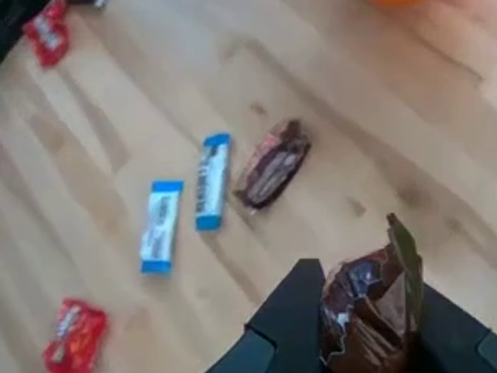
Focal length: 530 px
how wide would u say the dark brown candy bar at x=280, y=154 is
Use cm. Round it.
4 centimetres.
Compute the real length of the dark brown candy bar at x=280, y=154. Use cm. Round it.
9 centimetres.
